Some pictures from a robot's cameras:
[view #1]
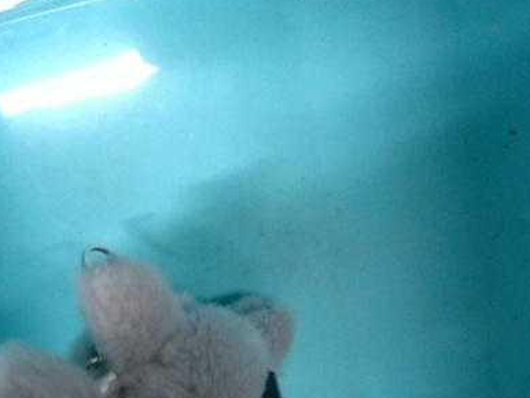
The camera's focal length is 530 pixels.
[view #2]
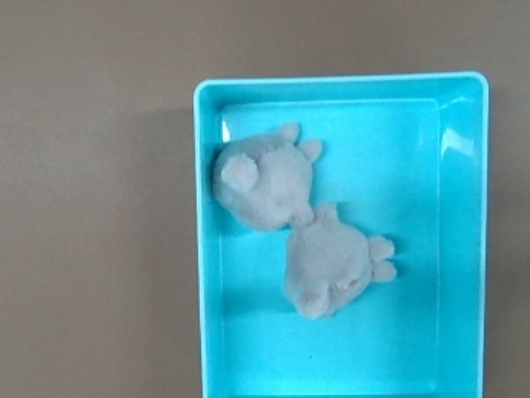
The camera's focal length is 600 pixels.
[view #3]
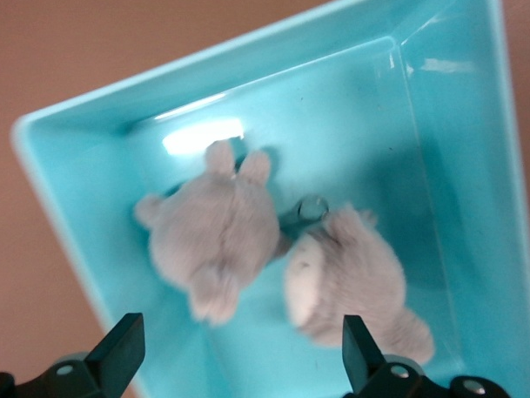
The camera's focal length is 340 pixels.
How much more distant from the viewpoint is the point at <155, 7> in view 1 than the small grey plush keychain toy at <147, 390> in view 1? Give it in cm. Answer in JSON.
{"value_cm": 3.4}
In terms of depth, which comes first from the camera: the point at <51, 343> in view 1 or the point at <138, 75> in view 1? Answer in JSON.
{"value": "point at <138, 75> in view 1"}
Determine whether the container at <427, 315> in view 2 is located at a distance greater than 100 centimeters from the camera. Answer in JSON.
{"value": false}
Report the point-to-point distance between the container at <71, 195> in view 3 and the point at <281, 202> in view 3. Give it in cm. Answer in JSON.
{"value_cm": 15.2}
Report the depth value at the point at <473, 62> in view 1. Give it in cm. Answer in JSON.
{"value_cm": 17.0}
